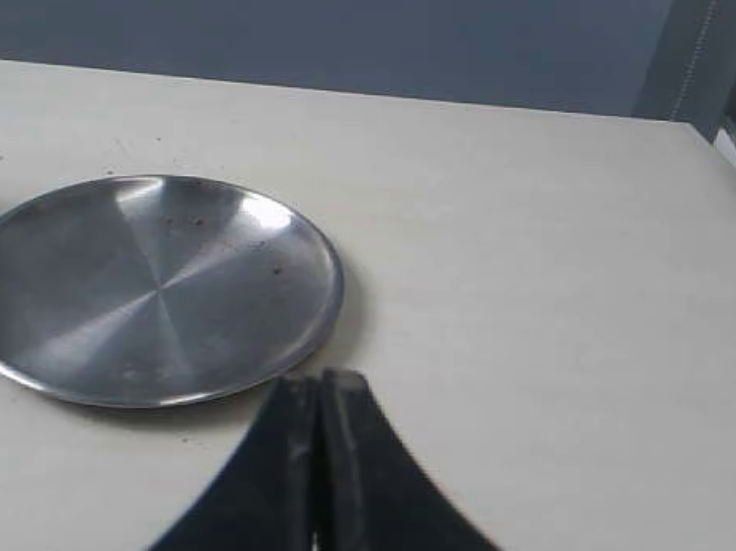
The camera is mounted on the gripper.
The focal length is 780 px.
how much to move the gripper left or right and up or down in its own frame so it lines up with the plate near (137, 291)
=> 3.8 inches left / 4.5 inches down
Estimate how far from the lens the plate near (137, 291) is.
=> 16.8 inches
